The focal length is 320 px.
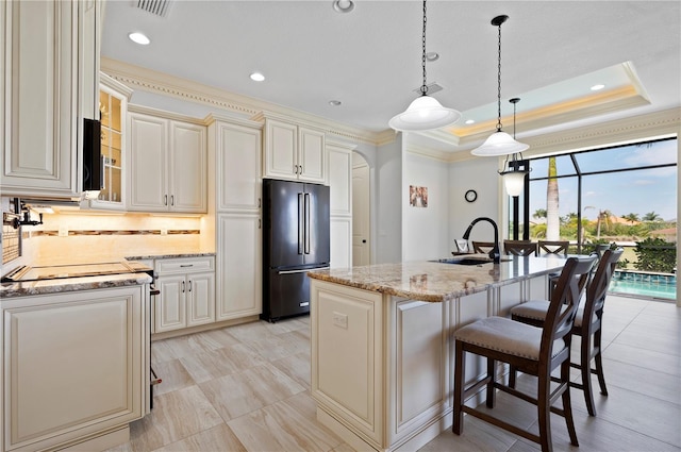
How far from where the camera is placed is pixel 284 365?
8.79 feet

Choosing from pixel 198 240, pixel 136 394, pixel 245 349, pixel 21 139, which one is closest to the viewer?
pixel 21 139

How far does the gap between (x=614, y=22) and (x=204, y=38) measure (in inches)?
139

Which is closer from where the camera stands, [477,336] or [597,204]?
[477,336]

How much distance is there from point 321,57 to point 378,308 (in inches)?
109

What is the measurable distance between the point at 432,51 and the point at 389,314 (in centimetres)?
272

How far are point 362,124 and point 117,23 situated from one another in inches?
137

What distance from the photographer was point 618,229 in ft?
18.4

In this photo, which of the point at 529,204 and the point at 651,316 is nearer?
the point at 651,316

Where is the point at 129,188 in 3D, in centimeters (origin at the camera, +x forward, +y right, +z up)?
(327, -218, 38)

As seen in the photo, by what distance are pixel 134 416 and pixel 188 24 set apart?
293 centimetres

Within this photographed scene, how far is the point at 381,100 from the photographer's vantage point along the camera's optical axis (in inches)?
170

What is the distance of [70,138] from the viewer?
4.95ft

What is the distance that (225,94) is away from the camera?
401 cm

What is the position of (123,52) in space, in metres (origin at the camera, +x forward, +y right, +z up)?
(3.09, -2.11, 1.69)

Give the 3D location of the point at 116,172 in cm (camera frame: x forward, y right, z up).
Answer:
(285, -201, 48)

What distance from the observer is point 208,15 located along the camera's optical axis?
2590 millimetres

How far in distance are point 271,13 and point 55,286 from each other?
240cm

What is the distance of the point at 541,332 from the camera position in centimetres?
170

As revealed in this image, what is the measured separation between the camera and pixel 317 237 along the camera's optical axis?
4.17 metres

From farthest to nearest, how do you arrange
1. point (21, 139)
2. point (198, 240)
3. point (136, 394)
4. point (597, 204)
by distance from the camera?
point (597, 204), point (198, 240), point (136, 394), point (21, 139)

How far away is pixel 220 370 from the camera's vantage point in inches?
102
